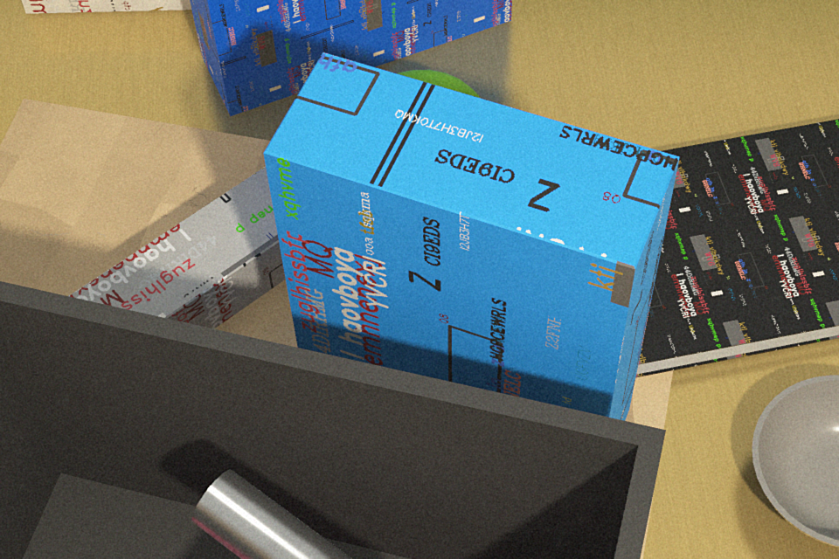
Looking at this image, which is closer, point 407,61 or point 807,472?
point 807,472

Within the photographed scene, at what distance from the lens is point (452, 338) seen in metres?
0.66

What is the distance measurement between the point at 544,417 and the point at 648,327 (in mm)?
219

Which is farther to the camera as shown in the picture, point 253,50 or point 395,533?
point 253,50

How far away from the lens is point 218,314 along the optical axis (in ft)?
2.61

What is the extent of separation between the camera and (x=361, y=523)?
70.3 centimetres

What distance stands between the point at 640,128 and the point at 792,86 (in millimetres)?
100

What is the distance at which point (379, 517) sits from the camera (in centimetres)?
69.1

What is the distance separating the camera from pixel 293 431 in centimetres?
63.9

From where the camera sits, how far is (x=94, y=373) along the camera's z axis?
0.65 meters

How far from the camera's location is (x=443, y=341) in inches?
26.20

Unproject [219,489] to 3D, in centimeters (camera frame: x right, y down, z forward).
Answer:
(-8.1, 8.6, 59.9)

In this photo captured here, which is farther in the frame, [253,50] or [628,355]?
[253,50]

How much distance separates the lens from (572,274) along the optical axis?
583 millimetres

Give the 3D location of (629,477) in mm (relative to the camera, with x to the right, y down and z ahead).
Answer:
(85, 80, 591)

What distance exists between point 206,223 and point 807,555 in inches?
14.01

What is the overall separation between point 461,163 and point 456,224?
2.6cm

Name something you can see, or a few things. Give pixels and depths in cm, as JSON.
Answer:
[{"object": "box", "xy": [467, 238], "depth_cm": 59.1}]
